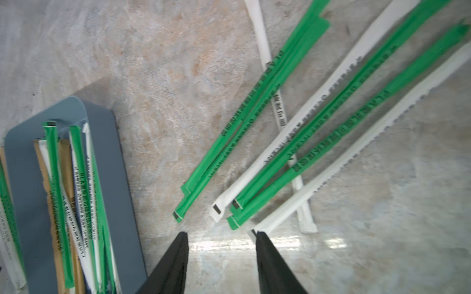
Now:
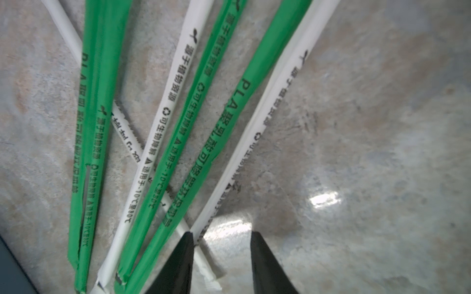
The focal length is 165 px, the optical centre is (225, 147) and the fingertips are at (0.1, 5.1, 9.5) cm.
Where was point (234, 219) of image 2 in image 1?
[340, 182]
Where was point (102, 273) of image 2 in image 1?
[225, 196]
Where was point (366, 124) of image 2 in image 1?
[458, 136]
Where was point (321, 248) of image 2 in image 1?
[404, 215]
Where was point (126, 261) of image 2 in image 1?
[249, 192]
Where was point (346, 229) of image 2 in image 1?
[427, 205]
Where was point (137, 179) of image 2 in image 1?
[285, 135]
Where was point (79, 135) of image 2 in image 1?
[249, 98]
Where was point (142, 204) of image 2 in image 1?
[279, 154]
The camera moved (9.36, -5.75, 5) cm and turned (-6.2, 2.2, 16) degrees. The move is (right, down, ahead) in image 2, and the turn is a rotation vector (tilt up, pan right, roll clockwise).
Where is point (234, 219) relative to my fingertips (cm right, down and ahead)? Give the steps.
Match in image 1: (340, 182)
Lens distortion: small
With the camera's turn undone = (340, 182) rotated by (6.2, -2.2, -16) degrees = (333, 132)
Disparity in x = 333 - 234 = 99 px
Pixels from centre = 333 - 225 = 108 px
Depth = (focal length · move right - pixels from centre · move ahead) / disparity = (165 · 9.36 - 108 · 5) / 99 = (1544.4 - 540) / 99 = 1004.4 / 99 = 10.1 cm
Right of the camera ≈ 0.6 cm
Down from the camera ≈ 4.1 cm
From the fingertips = (right, down, depth) - fingertips = (0.6, 4.1, 10.1) - (0.1, 5.1, 9.5) = (0.5, -1.0, 0.6) cm
Between the fingers? maybe
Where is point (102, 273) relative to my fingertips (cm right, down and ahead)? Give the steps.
Match in image 1: (225, 196)
Lens distortion: small
With the camera's turn undone = (225, 196) rotated by (6.2, -2.2, -16) degrees = (230, 176)
Disparity in x = 230 - 102 = 128 px
Pixels from centre = 230 - 225 = 5 px
Depth = (focal length · move right - pixels from centre · move ahead) / disparity = (165 · 9.36 - 5 · 5) / 128 = (1544.4 - 25) / 128 = 1519.4 / 128 = 11.9 cm
Right of the camera ≈ -8.9 cm
Down from the camera ≈ 8.5 cm
From the fingertips = (right, down, depth) - fingertips = (-8.9, 8.5, 11.9) - (0.1, 5.1, 9.5) = (-9.0, 3.4, 2.4) cm
Between the fingers? no
